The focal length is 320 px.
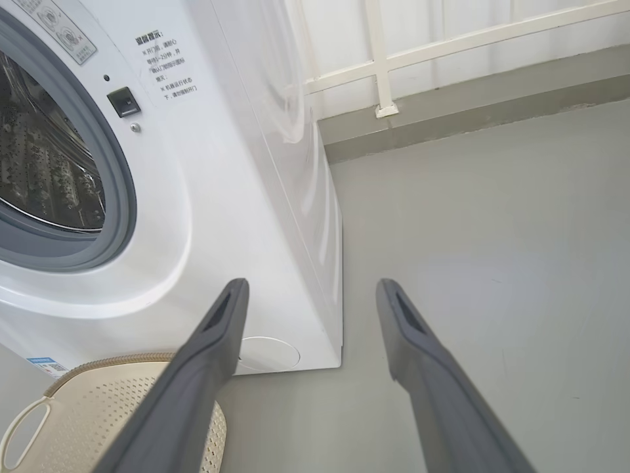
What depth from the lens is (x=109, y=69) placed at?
0.248m

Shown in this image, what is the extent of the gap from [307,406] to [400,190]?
562 millimetres

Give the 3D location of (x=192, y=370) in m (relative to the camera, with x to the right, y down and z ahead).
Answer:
(-0.024, 0.026, 0.062)

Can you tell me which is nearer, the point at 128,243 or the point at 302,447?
the point at 128,243

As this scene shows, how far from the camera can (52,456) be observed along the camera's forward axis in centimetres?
43.9

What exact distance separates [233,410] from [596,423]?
495mm

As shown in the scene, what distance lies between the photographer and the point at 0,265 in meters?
0.414

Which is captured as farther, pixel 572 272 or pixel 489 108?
pixel 489 108

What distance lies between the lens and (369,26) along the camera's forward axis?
2.831 ft

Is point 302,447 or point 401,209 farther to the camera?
point 401,209

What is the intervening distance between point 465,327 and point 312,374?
25.9 centimetres

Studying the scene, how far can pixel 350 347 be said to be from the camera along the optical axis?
54.7 centimetres

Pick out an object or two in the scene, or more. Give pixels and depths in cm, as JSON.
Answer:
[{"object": "raised ledge", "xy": [506, 85], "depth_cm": 92.9}, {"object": "white railing", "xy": [381, 60], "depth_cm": 92.0}]

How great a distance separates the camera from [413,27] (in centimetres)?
88.3

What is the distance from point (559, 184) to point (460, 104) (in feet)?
1.272

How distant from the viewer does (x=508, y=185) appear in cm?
72.6

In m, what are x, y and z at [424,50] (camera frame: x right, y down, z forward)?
(0.312, -0.528, 0.911)

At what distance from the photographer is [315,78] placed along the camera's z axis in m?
0.972
